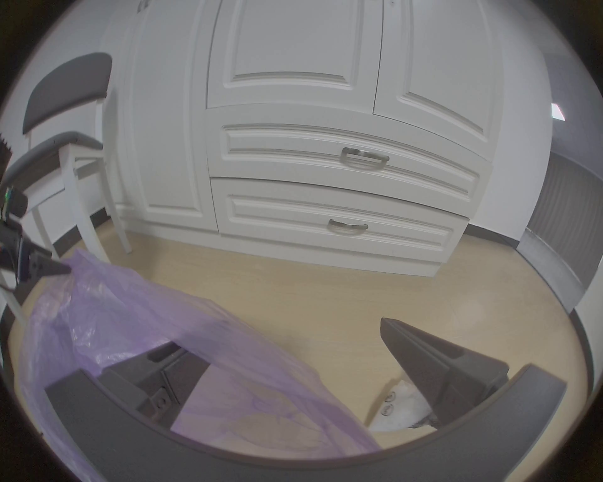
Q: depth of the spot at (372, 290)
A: 18.2 in
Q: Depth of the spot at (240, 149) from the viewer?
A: 14.0 in
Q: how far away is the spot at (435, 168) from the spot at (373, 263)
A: 13.2 in
